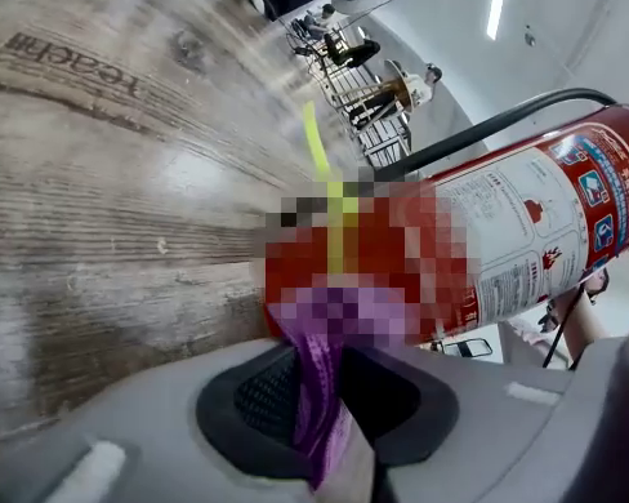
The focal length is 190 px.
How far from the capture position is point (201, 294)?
11.0cm

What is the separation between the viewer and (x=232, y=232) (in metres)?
0.15

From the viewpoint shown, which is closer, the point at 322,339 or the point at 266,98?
the point at 322,339

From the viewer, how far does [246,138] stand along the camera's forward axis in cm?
19.4

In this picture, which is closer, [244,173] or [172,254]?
[172,254]

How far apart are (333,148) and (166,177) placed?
2.115 feet

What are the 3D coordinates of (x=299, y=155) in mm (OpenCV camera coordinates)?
(-26, -166, 314)

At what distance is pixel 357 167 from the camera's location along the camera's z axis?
3.945 ft

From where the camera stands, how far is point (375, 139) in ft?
11.02

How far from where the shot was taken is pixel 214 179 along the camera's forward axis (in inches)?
5.59

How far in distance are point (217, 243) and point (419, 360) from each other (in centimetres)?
13.7

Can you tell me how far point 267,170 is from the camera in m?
0.21

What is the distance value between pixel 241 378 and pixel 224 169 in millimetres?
159

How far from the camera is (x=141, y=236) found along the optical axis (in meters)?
0.09

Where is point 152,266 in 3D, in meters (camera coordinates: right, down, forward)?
(-0.087, 0.009, 0.088)

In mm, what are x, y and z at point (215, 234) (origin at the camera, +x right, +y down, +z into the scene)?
(-71, -12, 132)

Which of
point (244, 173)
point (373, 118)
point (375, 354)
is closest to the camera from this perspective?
point (375, 354)

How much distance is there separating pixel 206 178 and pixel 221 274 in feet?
0.25

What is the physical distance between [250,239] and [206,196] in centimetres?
5.0

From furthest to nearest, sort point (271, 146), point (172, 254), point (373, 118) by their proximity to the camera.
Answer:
point (373, 118)
point (271, 146)
point (172, 254)

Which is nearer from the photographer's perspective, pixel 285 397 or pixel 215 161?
pixel 285 397

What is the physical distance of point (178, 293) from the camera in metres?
0.10

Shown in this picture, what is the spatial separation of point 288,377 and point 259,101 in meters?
0.34
